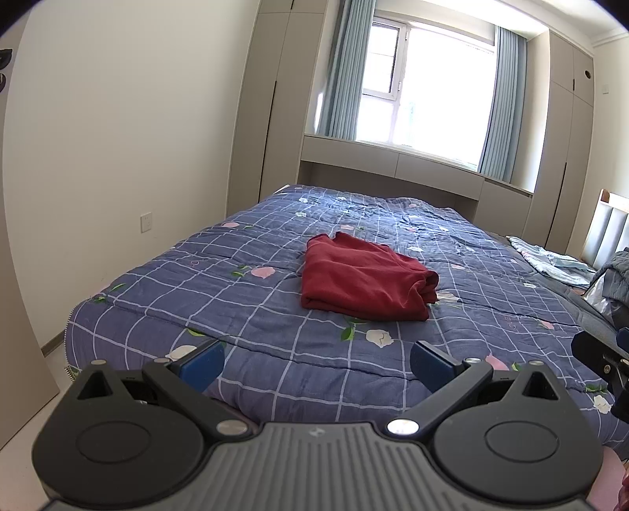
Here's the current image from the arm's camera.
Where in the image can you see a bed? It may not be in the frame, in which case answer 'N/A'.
244,315
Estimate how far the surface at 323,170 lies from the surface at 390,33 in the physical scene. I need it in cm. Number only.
157.3
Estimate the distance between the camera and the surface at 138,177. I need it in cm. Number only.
116.2
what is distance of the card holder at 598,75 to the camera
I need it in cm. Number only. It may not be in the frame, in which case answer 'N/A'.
N/A
